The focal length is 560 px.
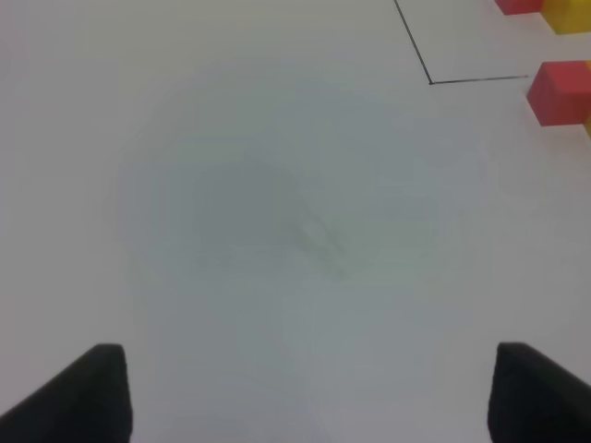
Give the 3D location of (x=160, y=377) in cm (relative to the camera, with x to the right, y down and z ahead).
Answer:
(-8.7, 9.5, 34.9)

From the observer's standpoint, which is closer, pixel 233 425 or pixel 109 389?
pixel 109 389

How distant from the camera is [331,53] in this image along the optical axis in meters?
0.549

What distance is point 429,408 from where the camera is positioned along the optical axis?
35.3cm

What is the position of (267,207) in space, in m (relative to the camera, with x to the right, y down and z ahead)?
(-0.026, -0.014, 0.434)

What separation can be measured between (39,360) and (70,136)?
0.192 metres

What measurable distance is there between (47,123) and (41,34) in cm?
11.7

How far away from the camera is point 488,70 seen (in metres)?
0.556

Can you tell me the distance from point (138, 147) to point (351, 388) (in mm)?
255

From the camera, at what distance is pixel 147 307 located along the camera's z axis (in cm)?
37.7

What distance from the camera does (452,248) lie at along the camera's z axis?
1.402 ft

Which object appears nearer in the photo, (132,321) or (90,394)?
(90,394)

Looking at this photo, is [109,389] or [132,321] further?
[132,321]

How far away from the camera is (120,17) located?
1.807 ft

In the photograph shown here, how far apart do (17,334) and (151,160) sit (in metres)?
0.164

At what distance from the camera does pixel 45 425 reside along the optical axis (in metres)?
0.091

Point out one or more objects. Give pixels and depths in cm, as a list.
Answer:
- red cube [560, 90]: 49.4 cm

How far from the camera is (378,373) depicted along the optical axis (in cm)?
36.4
